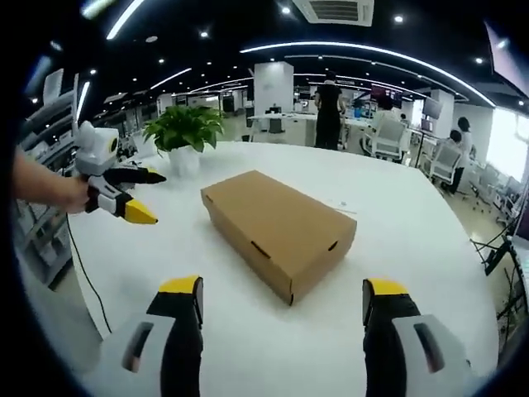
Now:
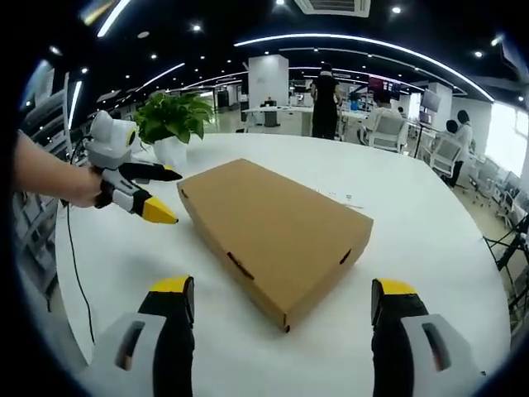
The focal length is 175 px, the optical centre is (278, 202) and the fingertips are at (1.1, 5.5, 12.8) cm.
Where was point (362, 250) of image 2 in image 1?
[349, 244]
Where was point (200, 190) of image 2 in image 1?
[223, 197]
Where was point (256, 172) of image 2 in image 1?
[268, 183]
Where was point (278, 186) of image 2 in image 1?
[286, 195]
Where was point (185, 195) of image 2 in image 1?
[210, 200]
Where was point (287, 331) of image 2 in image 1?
[290, 302]
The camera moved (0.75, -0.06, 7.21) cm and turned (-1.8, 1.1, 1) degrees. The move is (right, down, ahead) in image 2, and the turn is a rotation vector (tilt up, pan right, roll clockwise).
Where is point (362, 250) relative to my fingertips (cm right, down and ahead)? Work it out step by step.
In image 1: (349, 244)
Lens distortion: too large to triangulate
Estimated depth ~ 20.2 cm
Right of the camera ~ 10.9 cm
Down from the camera ~ 6.2 cm
Offset = (right, down, depth) - fingertips = (10.9, 6.2, 20.2) - (1.1, 5.5, 12.8) = (9.8, 0.7, 7.4) cm
Is that point where the fingertips would close? no
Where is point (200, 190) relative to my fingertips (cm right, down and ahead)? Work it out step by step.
In image 1: (223, 197)
Lens distortion: too large to triangulate
Estimated depth ~ 25.5 cm
Right of the camera ~ -12.2 cm
Down from the camera ~ -1.9 cm
Offset = (right, down, depth) - fingertips = (-12.2, -1.9, 25.5) - (1.1, 5.5, 12.8) = (-13.3, -7.4, 12.7) cm
Is that point where the fingertips would close? no
